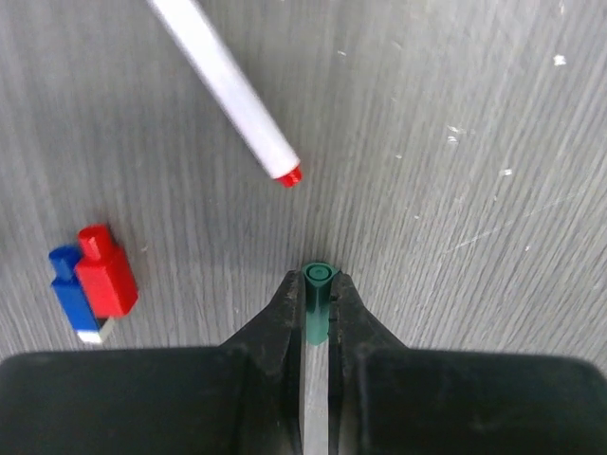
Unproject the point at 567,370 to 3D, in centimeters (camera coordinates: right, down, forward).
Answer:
(2.1, 1.2, 3.2)

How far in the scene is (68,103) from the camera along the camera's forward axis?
0.124m

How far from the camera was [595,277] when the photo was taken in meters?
0.149

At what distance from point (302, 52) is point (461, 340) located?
13.0cm

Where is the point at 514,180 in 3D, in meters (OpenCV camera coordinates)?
(0.069, -0.015, 0.130)

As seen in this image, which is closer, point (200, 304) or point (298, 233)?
point (298, 233)

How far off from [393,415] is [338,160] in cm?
10.5

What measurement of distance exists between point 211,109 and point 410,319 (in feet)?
0.359

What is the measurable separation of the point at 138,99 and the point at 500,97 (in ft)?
0.347

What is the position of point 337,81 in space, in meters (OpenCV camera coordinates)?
(0.010, -0.042, 0.117)

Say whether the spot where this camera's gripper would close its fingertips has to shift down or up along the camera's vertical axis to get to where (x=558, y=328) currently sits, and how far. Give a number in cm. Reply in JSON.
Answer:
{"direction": "down", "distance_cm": 2.3}

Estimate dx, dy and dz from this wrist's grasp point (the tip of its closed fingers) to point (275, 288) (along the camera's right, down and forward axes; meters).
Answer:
(-0.015, 0.005, 0.010)

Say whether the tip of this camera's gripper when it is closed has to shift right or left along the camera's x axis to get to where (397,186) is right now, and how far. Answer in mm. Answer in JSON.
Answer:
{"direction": "right", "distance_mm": 26}

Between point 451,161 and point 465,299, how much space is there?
0.060m

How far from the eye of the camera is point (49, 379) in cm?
3.3

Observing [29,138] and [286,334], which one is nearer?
[286,334]

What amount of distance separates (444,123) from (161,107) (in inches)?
3.33

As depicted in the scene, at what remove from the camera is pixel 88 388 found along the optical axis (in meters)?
0.033

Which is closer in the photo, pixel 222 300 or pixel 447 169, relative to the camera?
pixel 447 169

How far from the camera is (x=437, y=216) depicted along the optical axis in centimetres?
13.8

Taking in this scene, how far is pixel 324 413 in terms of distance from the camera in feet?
0.659

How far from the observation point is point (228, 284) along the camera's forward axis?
6.25 inches

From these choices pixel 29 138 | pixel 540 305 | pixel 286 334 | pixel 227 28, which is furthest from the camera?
pixel 540 305

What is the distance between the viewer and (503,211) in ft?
0.447

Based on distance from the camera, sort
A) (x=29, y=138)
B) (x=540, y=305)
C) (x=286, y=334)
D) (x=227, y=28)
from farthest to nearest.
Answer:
(x=540, y=305) > (x=29, y=138) > (x=227, y=28) > (x=286, y=334)

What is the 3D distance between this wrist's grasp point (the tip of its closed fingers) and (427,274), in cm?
4.2

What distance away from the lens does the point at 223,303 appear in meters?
0.164
